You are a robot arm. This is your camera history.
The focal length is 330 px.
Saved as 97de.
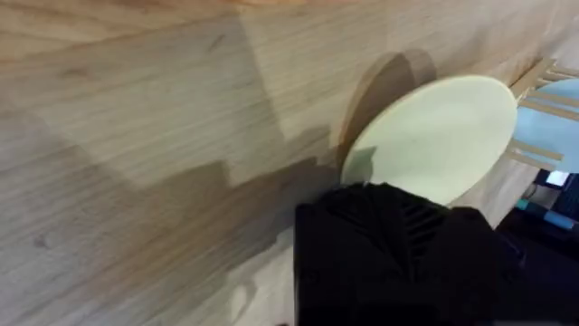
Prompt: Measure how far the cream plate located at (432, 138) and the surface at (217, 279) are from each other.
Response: About 14.1 cm

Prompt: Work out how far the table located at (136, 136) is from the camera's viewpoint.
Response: About 10.3 cm

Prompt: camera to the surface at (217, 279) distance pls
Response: About 16.0 cm

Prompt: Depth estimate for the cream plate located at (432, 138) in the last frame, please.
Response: About 19.0 cm

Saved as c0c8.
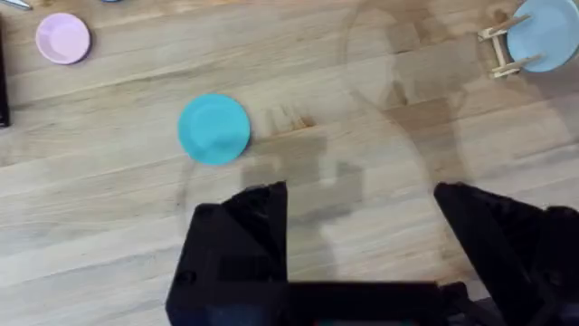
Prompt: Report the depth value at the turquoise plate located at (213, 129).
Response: About 53.8 cm

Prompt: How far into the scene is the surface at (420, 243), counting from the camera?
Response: About 56.7 cm

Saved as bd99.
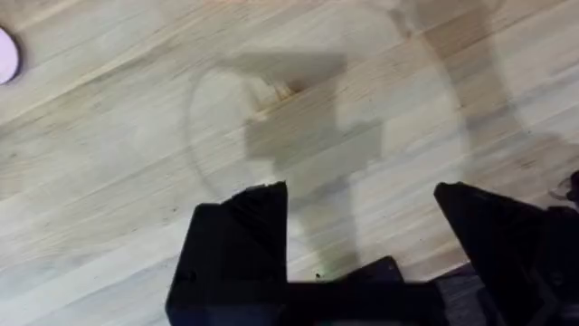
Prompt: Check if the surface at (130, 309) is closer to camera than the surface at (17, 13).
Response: No

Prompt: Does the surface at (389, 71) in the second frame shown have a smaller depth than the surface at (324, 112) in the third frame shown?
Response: No

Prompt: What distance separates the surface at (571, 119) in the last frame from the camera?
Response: About 48.7 cm

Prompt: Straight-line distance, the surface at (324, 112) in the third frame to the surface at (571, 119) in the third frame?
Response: About 36.8 cm

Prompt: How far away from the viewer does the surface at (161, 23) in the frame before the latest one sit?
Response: About 53.7 cm

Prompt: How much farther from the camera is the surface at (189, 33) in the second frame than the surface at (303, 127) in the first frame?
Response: 38.4 cm

